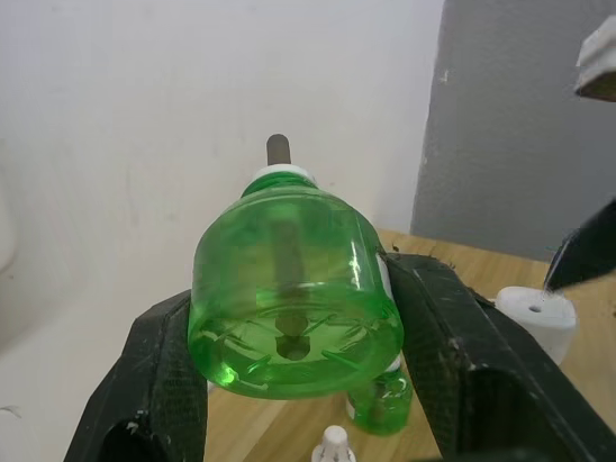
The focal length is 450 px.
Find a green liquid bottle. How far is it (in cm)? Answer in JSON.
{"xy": [290, 304], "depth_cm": 7.7}
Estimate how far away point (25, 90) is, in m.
0.185
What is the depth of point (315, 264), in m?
0.081
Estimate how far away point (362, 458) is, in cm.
27.5
